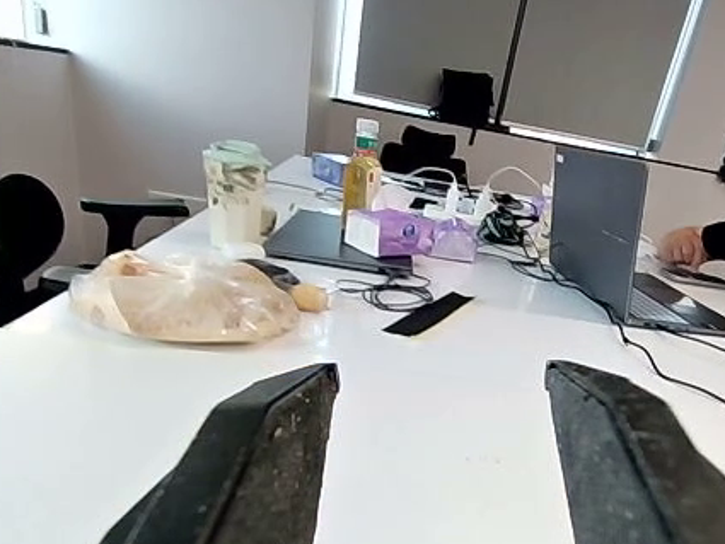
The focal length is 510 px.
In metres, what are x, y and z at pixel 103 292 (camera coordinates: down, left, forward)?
(0.022, 0.236, 0.514)

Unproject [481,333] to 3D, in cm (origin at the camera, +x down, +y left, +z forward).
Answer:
(7.8, -15.3, 64.5)

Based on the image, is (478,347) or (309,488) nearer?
(309,488)

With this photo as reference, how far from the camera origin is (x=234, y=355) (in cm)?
50.9

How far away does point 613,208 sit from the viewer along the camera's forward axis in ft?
2.525

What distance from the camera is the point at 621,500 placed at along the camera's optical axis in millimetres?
59

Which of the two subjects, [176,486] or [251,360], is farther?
[251,360]

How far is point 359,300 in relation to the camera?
0.693 meters

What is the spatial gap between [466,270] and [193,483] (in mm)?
885

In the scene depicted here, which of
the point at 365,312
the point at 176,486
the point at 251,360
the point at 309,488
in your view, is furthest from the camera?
the point at 365,312

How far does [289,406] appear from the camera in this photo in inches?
3.02

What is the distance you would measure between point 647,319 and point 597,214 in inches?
7.49

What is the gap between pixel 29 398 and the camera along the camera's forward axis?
1.326 ft

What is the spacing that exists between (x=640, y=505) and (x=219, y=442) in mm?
53

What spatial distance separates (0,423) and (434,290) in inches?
21.45

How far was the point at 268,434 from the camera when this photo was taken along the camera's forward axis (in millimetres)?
69

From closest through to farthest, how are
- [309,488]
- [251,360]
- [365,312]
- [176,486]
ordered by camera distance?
[176,486], [309,488], [251,360], [365,312]

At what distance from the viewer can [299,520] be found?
0.075m

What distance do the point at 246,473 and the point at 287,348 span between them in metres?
0.480

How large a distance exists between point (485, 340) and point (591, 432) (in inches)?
22.24

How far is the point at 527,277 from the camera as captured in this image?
93.9 cm

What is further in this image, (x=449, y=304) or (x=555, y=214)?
(x=555, y=214)

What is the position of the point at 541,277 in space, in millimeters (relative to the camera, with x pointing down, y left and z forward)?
(8, -338, 951)
